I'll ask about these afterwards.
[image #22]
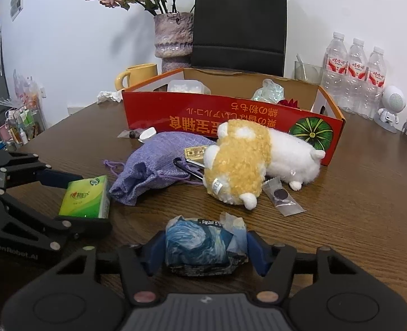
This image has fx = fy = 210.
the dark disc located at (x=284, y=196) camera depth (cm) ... 19
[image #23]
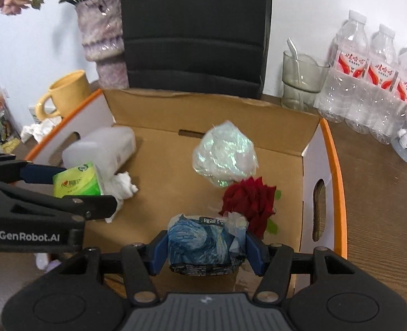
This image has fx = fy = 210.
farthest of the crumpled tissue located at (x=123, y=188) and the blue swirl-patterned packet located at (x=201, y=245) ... crumpled tissue
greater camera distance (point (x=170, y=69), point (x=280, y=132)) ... point (x=170, y=69)
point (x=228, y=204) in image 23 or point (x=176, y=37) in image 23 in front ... point (x=228, y=204) in image 23
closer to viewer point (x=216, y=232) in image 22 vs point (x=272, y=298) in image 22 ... point (x=272, y=298) in image 22
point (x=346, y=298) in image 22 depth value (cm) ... 4
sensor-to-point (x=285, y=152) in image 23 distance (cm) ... 27
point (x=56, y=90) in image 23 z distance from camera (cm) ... 34
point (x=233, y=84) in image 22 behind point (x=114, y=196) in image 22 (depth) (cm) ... 25
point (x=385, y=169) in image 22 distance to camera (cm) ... 25
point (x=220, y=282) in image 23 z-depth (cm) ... 17
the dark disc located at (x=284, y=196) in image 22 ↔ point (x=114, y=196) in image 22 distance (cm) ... 17
